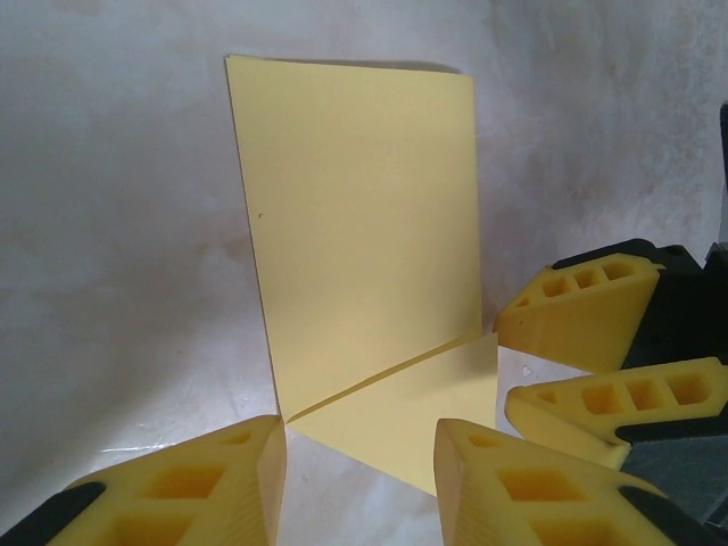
Taking depth into account, pixel column 250, row 201 and pixel column 214, row 146 are 16 mm apart.
The straight-line distance between pixel column 269, row 248 and pixel column 694, row 88 is 466 mm.
In this photo, of pixel column 432, row 374 and pixel column 250, row 201, the one closer to the camera is pixel column 250, row 201.
Pixel column 663, row 87 sits 343 mm from the camera.
Of pixel column 214, row 146 and pixel column 694, row 88, the one with the larger depth is pixel column 694, row 88.
Along the camera's viewing axis, pixel column 704, row 444 is 118 mm out.
Pixel column 269, row 248 lies at roughly 121 mm from the camera.
